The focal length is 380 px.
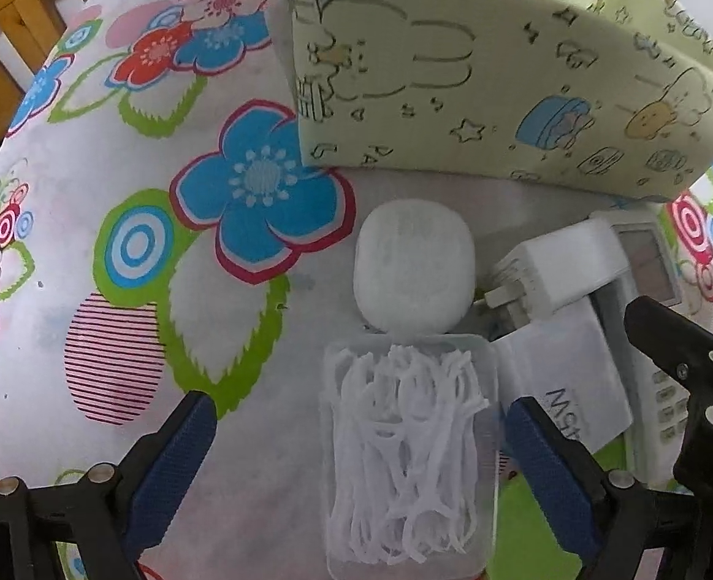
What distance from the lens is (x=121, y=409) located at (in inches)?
5.13

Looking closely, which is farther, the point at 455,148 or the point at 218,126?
the point at 218,126

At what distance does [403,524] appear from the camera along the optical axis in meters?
0.116

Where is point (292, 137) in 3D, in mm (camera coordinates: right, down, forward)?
(-31, -73, 169)

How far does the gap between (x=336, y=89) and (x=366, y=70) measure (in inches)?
0.51

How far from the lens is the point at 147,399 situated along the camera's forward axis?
0.435 feet

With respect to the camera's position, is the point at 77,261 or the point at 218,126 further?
the point at 218,126

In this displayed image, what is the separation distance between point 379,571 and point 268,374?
91 mm

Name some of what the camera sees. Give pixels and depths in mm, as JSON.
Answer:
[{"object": "floss-pick box", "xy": [410, 460], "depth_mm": 121}]

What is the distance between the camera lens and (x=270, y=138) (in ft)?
0.555

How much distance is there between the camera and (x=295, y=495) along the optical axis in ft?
0.412

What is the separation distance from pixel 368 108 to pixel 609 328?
12.9 centimetres

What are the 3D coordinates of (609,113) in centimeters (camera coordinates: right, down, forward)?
(9.5, -6.6, 10.6)

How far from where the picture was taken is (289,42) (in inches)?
3.82

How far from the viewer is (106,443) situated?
12.5 centimetres

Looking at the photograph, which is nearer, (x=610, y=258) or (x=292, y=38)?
(x=292, y=38)

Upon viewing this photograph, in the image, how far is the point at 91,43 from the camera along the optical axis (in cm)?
19.9

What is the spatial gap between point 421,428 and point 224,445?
0.244 ft
